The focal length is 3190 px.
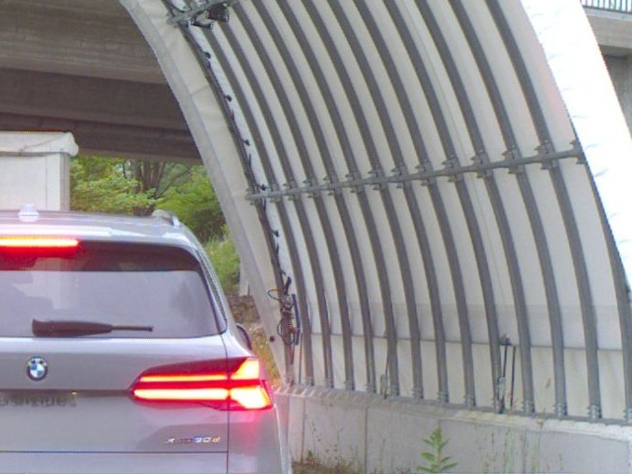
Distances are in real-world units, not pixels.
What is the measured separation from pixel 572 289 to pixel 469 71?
71.9 inches

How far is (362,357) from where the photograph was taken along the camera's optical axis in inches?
1135

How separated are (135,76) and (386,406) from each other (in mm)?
20999

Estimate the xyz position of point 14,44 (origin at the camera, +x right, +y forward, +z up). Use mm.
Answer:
(-4150, 43884, 2640)

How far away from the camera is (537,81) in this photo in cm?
2189

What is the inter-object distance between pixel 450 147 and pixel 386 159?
6.72 ft

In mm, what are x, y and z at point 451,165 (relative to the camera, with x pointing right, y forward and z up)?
(1024, 24119, 533)

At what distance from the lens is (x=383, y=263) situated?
1064 inches

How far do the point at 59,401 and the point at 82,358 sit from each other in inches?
6.7

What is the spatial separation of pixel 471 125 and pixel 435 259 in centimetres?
229

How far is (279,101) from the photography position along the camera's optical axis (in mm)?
28804

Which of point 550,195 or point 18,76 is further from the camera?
point 18,76

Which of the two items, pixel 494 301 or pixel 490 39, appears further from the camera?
pixel 494 301

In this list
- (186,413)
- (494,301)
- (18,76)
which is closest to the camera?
(186,413)

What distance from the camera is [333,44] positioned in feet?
85.7

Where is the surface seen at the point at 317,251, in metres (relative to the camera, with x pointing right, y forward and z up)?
(0.02, 29.15, -0.14)

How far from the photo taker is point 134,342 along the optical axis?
11.2m

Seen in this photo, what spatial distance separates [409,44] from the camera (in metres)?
24.1

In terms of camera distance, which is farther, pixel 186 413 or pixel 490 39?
pixel 490 39

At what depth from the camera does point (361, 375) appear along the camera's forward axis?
28.5 meters

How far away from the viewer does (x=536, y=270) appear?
23.1 metres

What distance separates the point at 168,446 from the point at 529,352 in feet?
42.1

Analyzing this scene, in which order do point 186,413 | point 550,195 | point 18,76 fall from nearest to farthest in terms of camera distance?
point 186,413 < point 550,195 < point 18,76
